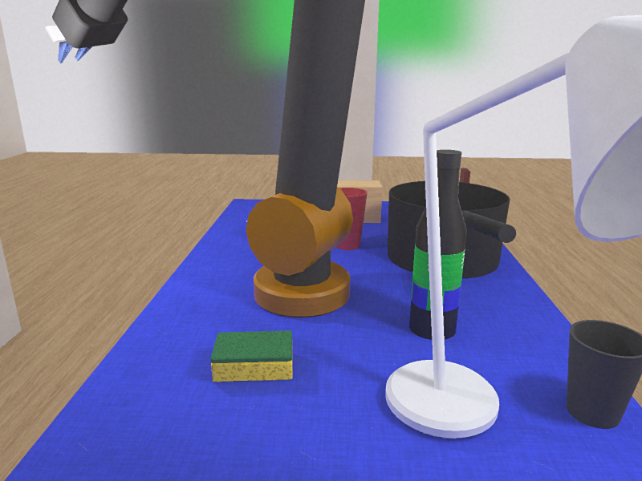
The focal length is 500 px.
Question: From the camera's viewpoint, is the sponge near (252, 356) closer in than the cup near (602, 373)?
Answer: No.

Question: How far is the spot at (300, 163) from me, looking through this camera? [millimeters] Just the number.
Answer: 628

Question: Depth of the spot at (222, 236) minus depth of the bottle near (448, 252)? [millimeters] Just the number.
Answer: 401

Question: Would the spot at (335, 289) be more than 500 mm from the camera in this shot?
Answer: Yes.

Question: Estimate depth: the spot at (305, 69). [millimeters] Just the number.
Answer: 586

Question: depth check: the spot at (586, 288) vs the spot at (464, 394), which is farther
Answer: spot at (586, 288)

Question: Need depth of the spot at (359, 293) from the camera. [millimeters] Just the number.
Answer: 751

